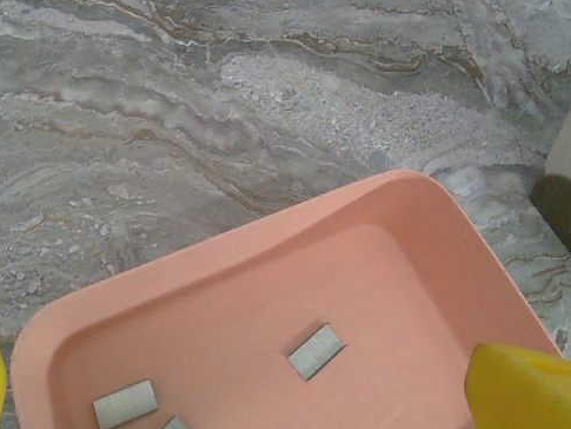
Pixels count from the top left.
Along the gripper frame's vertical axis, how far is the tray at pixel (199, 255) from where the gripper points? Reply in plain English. Move 2.2 cm down.
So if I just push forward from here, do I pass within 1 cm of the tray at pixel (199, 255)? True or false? false
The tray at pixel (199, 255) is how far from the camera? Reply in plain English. It's about 17.2 cm away.
